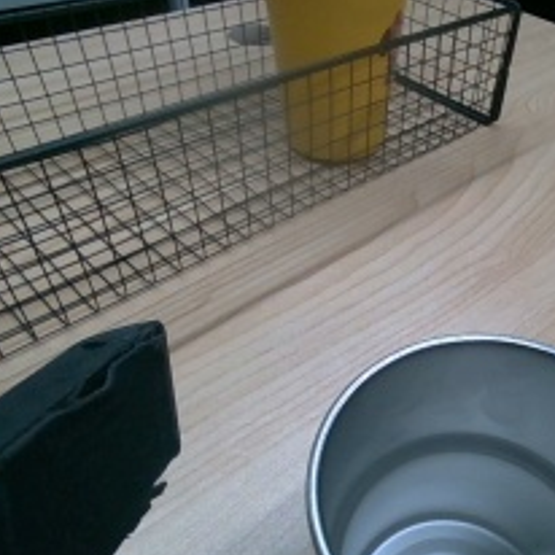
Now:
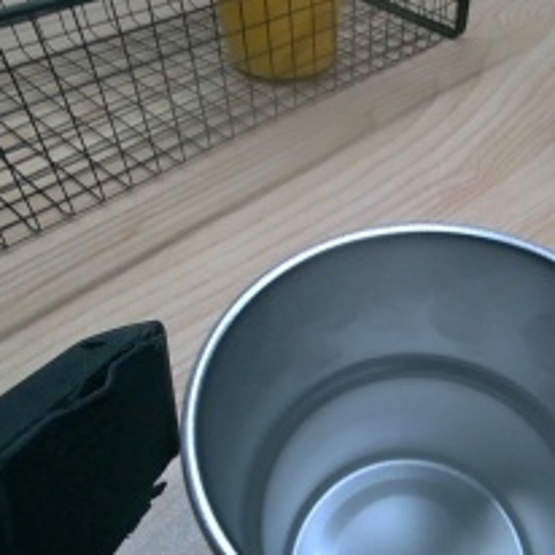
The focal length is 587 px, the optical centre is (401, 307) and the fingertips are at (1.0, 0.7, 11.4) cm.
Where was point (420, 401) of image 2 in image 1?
[468, 472]
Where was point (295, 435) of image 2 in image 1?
[365, 496]
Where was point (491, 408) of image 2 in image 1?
[529, 482]
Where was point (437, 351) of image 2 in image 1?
[485, 431]
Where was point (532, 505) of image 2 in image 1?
out of view
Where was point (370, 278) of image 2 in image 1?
[436, 375]
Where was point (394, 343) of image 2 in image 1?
[450, 424]
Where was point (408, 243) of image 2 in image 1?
[468, 349]
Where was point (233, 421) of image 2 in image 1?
[328, 483]
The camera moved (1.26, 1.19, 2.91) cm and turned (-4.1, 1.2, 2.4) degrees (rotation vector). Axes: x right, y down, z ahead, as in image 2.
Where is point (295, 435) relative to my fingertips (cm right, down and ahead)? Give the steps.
In image 1: (365, 496)
Lens distortion: small
With the camera's turn undone = (365, 496) rotated by (4.1, -1.2, -2.4) degrees = (360, 452)
Shift in x = 360 - 295 = 65 px
Pixels from centre = 360 - 401 = -41 px
Depth = (focal length · move right - pixels from centre · move ahead) / shift = (587 · 1.26 - (-41) · 2.91) / 65 = (739.62 - (-119.31)) / 65 = 858.93 / 65 = 13.2 cm
Right of the camera = (x - centre x) · depth / focal length = (295 - 401) · 13.2 / 587 = -2.4 cm
Down from the camera = (y - centre y) · depth / focal length = (435 - 307) · 13.2 / 587 = 2.9 cm
Offset = (right, down, depth) - fingertips = (-2.4, 2.9, 13.2) - (1.0, 0.7, 11.4) = (-3.4, 2.2, 1.8) cm
Is that point where the fingertips would close? no
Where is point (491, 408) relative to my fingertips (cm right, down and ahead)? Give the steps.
In image 1: (529, 482)
Lens distortion: small
With the camera's turn undone = (529, 482) rotated by (4.1, -1.2, -2.4) degrees = (520, 431)
Shift in x = 520 - 491 = 29 px
Pixels from centre = 520 - 401 = 119 px
Depth = (focal length · move right - pixels from centre · move ahead) / shift = (587 · 1.26 - 119 · 2.91) / 29 = (739.62 - 346.29) / 29 = 393.33 / 29 = 13.6 cm
Right of the camera = (x - centre x) · depth / focal length = (491 - 401) · 13.6 / 587 = 2.1 cm
Down from the camera = (y - centre y) · depth / focal length = (408 - 307) · 13.6 / 587 = 2.3 cm
Offset = (right, down, depth) - fingertips = (2.1, 2.3, 13.6) - (1.0, 0.7, 11.4) = (1.1, 1.6, 2.2) cm
Is that point where the fingertips would close? no
